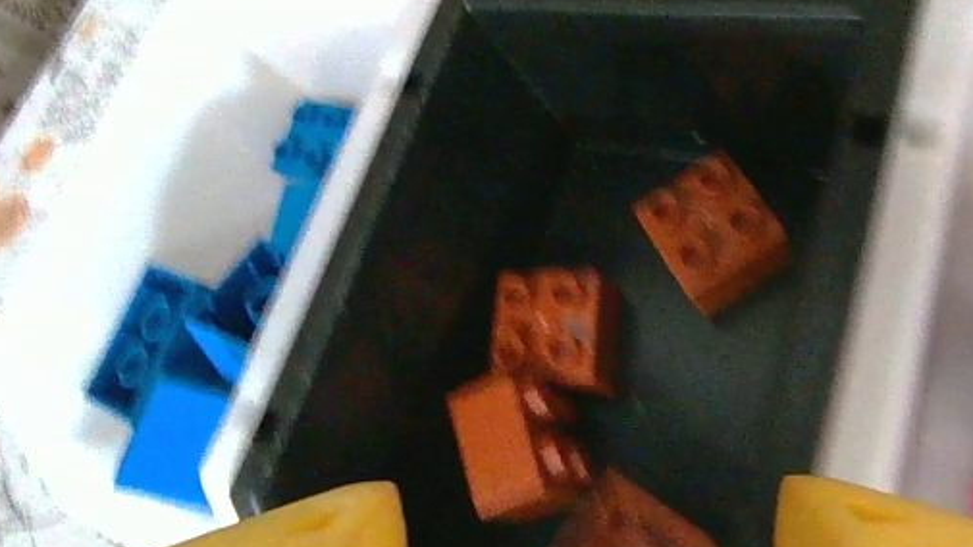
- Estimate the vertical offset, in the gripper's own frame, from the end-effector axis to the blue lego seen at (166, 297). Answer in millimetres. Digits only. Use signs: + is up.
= -54
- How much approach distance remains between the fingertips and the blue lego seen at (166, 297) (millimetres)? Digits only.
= 149
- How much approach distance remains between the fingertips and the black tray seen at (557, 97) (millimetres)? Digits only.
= 153
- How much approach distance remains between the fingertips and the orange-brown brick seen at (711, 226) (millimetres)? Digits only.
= 118
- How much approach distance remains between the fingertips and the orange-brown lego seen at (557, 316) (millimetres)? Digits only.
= 114
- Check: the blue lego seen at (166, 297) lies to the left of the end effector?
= yes
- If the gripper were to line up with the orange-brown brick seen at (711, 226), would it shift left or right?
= right
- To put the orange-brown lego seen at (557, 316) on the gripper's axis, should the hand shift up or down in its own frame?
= down
